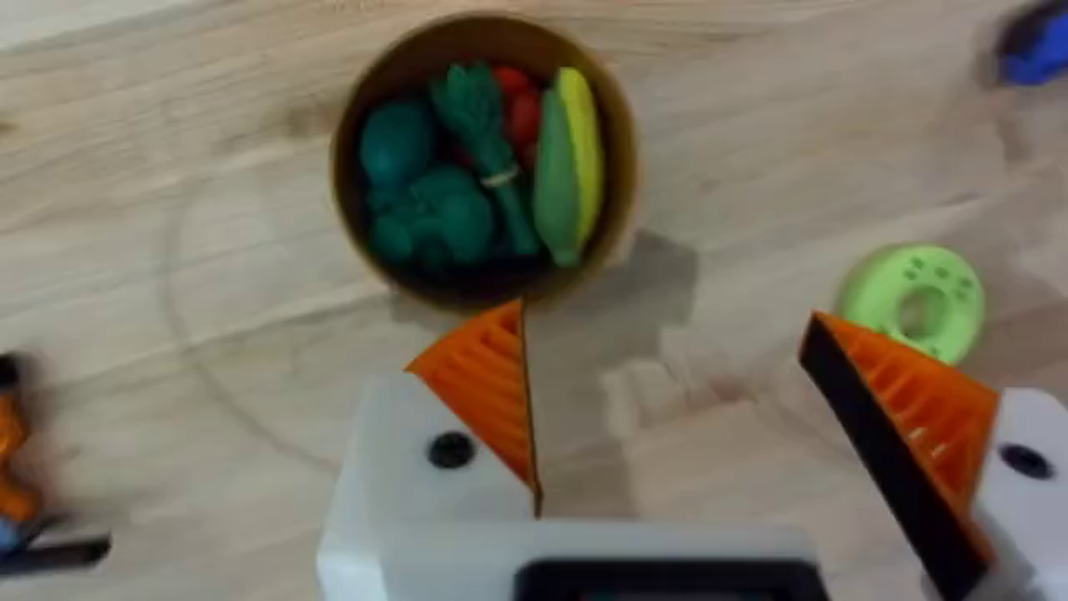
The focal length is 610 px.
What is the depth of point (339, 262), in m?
0.37
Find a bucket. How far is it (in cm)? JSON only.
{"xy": [621, 124], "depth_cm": 29.5}
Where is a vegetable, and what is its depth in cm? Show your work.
Location: (568, 161)
Edges: (568, 67), (568, 267)
Size in pixels = 267 - 67 = 200 px
Physical size ≈ 9.6 cm
Distance = focal length · physical size / size in pixels = 610 · 9.6 / 200 = 29.3 cm
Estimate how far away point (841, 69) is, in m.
0.38
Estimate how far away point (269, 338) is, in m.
0.37
